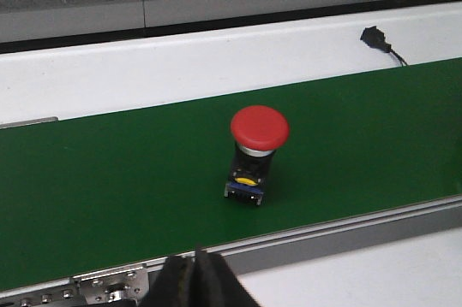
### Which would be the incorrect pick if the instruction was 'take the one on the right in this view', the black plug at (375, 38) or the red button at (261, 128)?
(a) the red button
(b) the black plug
(a)

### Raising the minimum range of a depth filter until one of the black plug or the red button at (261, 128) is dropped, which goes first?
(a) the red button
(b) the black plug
(a)

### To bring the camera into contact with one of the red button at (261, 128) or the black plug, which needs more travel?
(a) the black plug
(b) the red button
(a)

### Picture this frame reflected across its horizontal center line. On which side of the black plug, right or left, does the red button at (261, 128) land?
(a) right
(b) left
(b)

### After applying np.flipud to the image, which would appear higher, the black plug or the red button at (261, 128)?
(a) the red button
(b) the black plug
(a)

